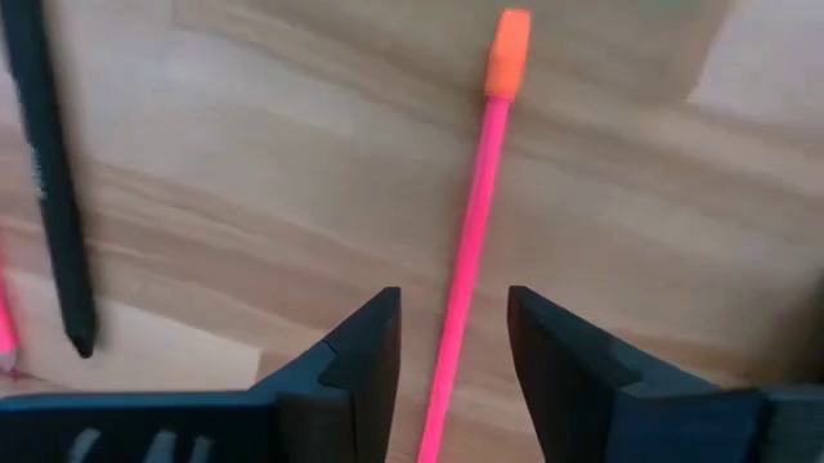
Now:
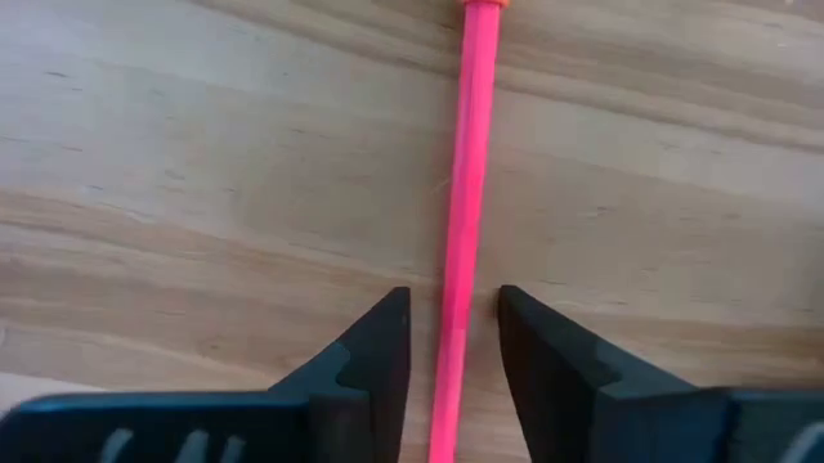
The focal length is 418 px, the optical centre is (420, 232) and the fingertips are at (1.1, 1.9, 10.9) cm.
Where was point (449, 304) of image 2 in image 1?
[454, 298]
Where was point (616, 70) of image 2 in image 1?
[591, 145]
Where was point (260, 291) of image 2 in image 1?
[323, 269]
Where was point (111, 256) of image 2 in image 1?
[224, 233]
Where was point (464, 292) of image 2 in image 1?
[468, 288]
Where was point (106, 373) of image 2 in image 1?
[207, 318]
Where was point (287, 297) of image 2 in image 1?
[340, 276]
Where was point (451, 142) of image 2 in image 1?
[468, 183]
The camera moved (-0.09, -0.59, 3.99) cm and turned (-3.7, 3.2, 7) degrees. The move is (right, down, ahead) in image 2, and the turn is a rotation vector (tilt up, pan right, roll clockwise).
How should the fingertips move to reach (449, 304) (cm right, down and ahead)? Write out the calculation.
Same point in image 1: (454, 298)
Lens distortion: small
With the camera's turn undone = (454, 298) rotated by (3.7, -3.2, -7) degrees = (437, 267)
Disparity in y = 267 - 304 = -37 px
Pixels from centre = 267 - 232 = 35 px
Depth = (focal length * move down - pixels from centre * move ahead) / disparity = (418 * (-0.59) - 35 * 3.99) / (-37) = (-246.62 - 139.65) / (-37) = -386.27 / (-37) = 10.4 cm
Right of the camera = (x - centre x) * depth / focal length = (449 - 420) * 10.4 / 418 = 0.7 cm
Down from the camera = (y - centre y) * depth / focal length = (304 - 232) * 10.4 / 418 = 1.8 cm
Offset = (right, down, depth) - fingertips = (0.7, 1.8, 10.4) - (1.1, 1.9, 10.9) = (-0.4, -0.1, -0.5) cm
Would closing now pinch that exact spot? yes
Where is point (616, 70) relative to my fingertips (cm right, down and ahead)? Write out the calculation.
Same point in image 1: (591, 145)
Lens distortion: small
With the camera's turn undone = (591, 145) rotated by (3.7, -3.2, -7) degrees = (554, 100)
Disparity in x = 554 - 616 = -62 px
Pixels from centre = 554 - 420 = 134 px
Depth = (focal length * move right - pixels from centre * move ahead) / disparity = (418 * (-0.09) - 134 * 3.99) / (-62) = (-37.62 - 534.66) / (-62) = -572.28 / (-62) = 9.2 cm
Right of the camera = (x - centre x) * depth / focal length = (616 - 420) * 9.2 / 418 = 4.3 cm
Down from the camera = (y - centre y) * depth / focal length = (70 - 232) * 9.2 / 418 = -3.6 cm
Offset = (right, down, depth) - fingertips = (4.3, -3.6, 9.2) - (1.1, 1.9, 10.9) = (3.2, -5.5, -1.7) cm
Would closing now pinch that exact spot? no
